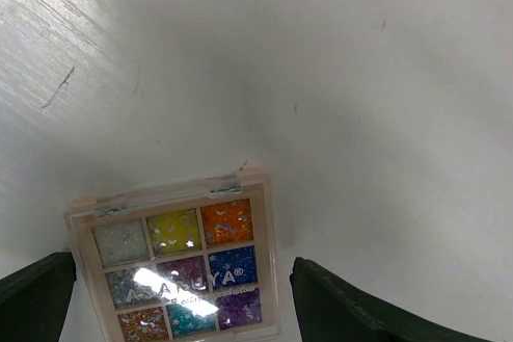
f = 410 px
Depth of the eyeshadow palette at column 177, row 282 from the viewer?
1) 15.9 cm 2) 10.5 cm
1
